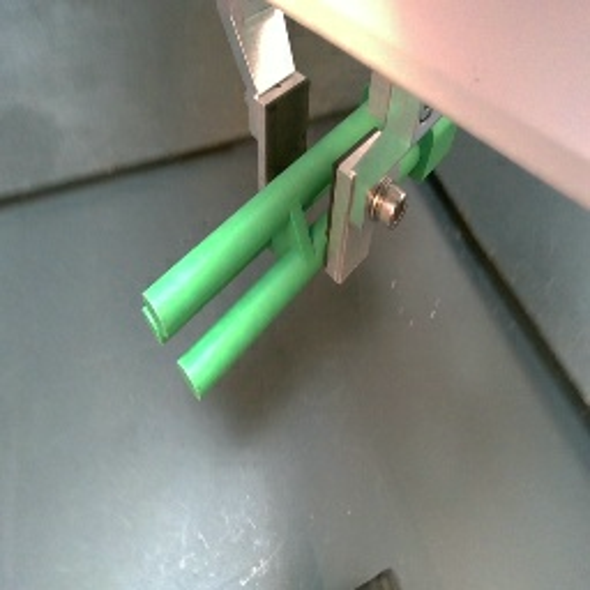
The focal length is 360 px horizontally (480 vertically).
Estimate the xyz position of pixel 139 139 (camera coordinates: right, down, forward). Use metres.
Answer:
(-0.094, -0.075, 0.226)

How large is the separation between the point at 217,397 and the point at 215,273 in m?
0.069

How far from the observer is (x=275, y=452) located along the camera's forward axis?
6.34 inches

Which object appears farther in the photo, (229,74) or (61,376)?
(229,74)

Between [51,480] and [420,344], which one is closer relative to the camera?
[51,480]

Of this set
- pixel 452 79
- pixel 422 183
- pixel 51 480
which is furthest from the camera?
pixel 422 183

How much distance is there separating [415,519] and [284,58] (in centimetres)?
15.0

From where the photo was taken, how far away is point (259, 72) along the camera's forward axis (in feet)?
0.438

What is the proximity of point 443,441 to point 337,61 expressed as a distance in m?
0.196

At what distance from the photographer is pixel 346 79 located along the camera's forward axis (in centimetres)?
25.4

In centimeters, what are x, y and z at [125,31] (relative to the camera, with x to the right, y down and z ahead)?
(-9.7, -11.9, 21.3)

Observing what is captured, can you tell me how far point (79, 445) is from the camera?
0.522 feet

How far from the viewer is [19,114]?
207mm

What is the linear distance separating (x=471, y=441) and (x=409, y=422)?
0.029m

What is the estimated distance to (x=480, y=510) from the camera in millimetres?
153

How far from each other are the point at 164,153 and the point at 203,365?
0.150 m

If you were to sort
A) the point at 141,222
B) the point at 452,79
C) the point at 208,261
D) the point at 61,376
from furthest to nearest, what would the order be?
1. the point at 141,222
2. the point at 61,376
3. the point at 208,261
4. the point at 452,79

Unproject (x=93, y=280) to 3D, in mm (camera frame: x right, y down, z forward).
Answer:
(-107, -7, 198)

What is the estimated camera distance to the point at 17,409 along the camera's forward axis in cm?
16.5

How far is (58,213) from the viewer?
0.218 metres

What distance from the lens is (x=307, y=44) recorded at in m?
0.243

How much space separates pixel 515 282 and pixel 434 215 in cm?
5.7

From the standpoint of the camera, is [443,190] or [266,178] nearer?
[266,178]
